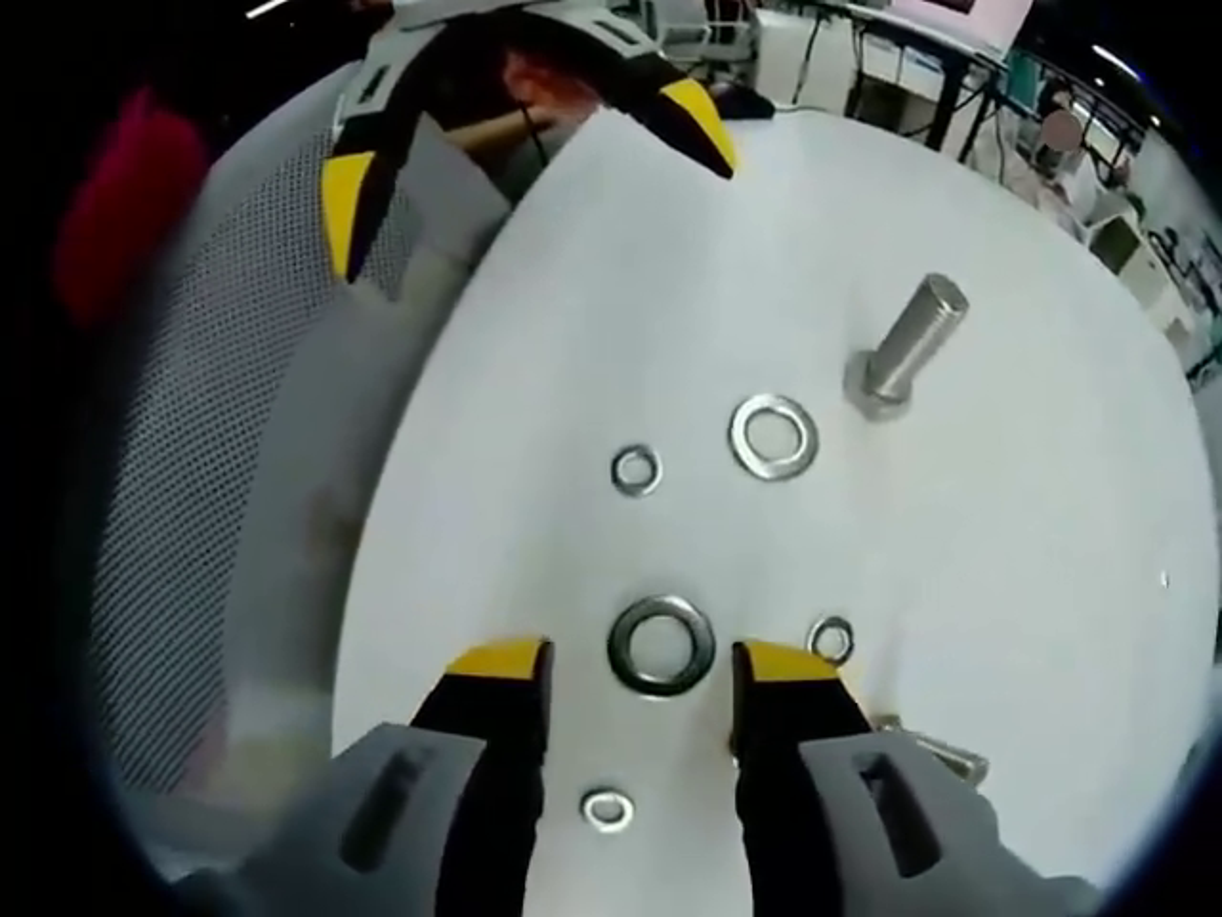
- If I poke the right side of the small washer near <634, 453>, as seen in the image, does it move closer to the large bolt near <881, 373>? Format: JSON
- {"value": "no"}
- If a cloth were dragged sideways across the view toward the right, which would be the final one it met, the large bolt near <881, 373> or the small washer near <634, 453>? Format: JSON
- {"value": "the large bolt"}
